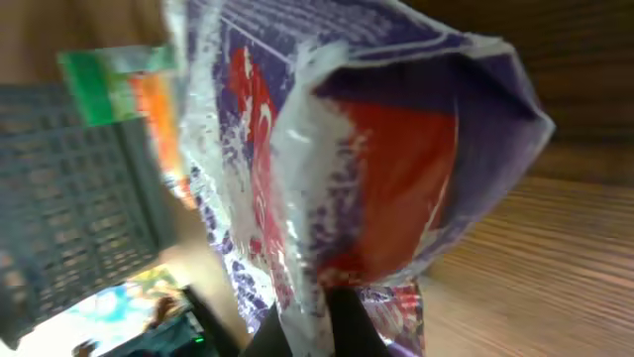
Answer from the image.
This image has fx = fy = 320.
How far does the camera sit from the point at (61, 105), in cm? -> 49.6
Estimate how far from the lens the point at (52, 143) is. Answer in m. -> 0.492
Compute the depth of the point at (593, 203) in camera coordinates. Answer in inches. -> 3.3
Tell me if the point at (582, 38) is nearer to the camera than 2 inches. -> no
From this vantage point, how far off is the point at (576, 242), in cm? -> 8.9
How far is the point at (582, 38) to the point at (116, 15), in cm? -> 56.2
